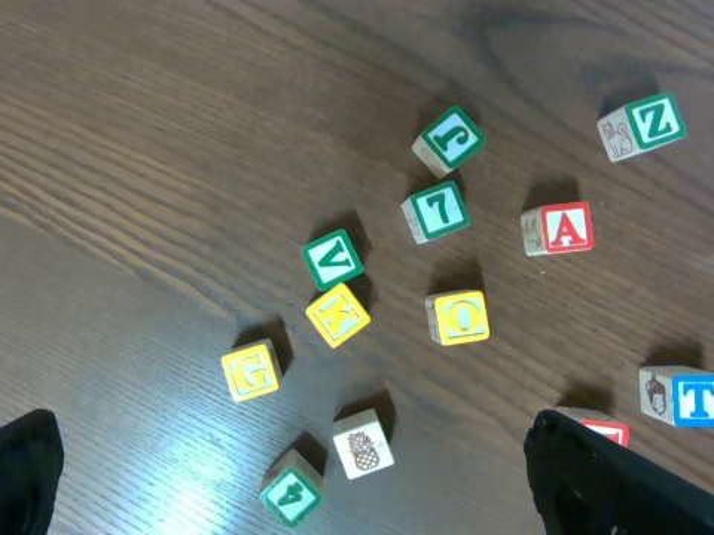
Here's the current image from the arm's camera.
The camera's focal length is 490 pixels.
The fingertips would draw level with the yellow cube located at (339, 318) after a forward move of 18 centimetres.
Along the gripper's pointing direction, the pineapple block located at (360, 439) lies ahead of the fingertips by 15 centimetres.
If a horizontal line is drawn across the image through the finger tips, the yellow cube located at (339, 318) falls above it.
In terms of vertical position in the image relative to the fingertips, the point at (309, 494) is further down.
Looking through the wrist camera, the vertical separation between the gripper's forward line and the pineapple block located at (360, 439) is 15 centimetres down.
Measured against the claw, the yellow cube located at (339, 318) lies right.
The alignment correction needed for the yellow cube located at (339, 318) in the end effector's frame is 3 centimetres right and 9 centimetres down.
